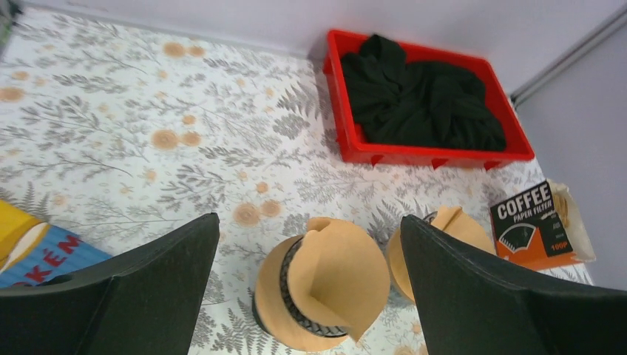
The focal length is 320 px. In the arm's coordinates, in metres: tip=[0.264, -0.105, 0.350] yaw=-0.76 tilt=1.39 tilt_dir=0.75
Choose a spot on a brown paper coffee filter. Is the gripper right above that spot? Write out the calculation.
Brown paper coffee filter: at (340, 297)
Where the gripper would land: (251, 293)
Error right in the picture ~ 0.085 m
Error up in the picture ~ -0.004 m
Picture right, in the arm's axes = (cos(yaw), sin(yaw)) = (cos(-0.76), sin(-0.76)) = (0.725, -0.689)
Picture up, in the arm's axes = (-sin(yaw), cos(yaw)) = (0.689, 0.725)
Move = error right * picture right + error up * picture up = 0.085 * (0.725, -0.689) + (-0.004) * (0.689, 0.725) = (0.059, -0.061) m
Target = tip + move = (0.264, -0.105) + (0.059, -0.061) = (0.323, -0.166) m
Distance to move = sqrt(0.059**2 + (-0.061)**2) = 0.085 m
Lined up (within 0.02 m)? 0.085 >= 0.02, so no
